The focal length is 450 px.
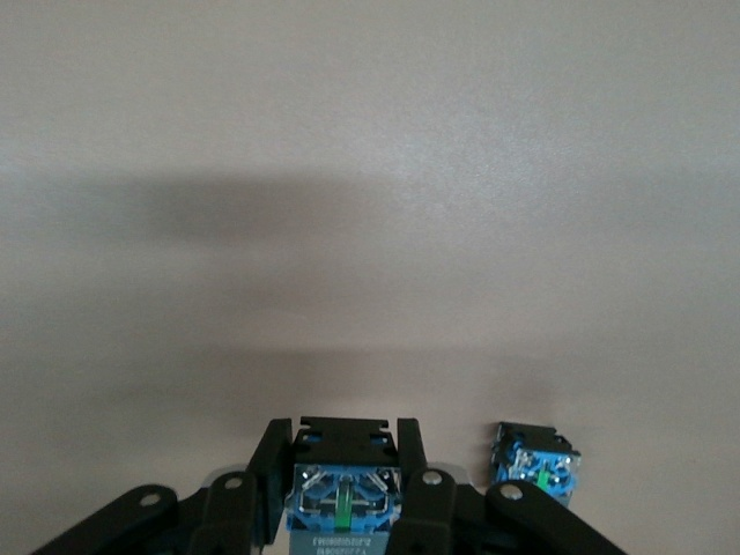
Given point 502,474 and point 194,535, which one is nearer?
point 194,535

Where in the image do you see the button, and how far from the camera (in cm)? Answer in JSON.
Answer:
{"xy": [345, 496], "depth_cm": 13.8}

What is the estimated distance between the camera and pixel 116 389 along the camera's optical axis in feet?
0.740

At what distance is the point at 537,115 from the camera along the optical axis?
213 millimetres

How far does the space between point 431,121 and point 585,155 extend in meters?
0.078

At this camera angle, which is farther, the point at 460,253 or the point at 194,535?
the point at 460,253

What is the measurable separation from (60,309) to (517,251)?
227 millimetres

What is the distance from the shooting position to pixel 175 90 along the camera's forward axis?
0.200 meters

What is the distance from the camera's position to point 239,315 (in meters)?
0.222

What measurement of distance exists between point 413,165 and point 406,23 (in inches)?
2.48

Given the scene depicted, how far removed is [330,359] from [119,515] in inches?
5.28

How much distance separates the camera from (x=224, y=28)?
0.196m

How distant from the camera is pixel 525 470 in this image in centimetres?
22.1

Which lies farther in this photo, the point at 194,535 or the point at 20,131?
the point at 20,131

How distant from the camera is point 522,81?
0.686ft

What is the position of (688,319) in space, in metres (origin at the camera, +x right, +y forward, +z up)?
(0.171, 0.240, -0.022)

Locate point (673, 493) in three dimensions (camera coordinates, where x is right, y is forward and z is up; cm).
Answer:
(17.7, 26.2, -12.6)

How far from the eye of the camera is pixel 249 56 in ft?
0.653
